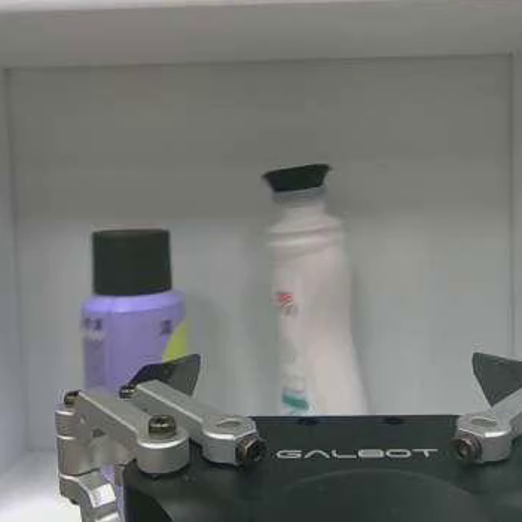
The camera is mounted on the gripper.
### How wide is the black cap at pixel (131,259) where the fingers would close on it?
3.2 cm.

